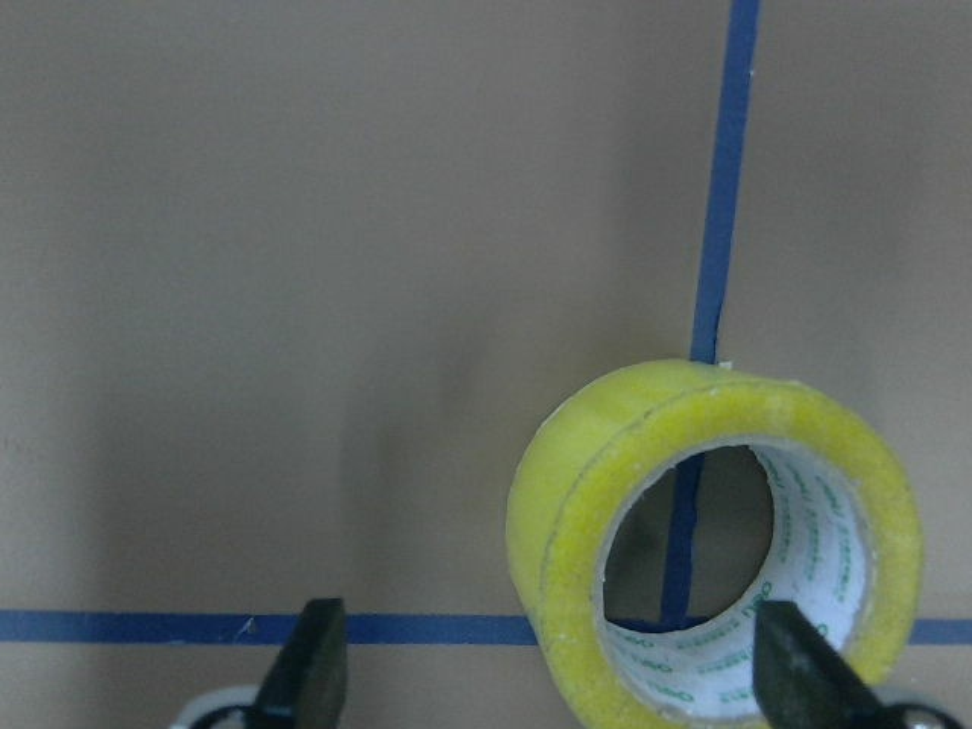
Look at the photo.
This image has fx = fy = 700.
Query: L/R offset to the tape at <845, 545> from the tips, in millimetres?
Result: right by 92
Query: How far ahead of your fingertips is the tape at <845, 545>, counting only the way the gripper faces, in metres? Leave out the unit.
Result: 0.049
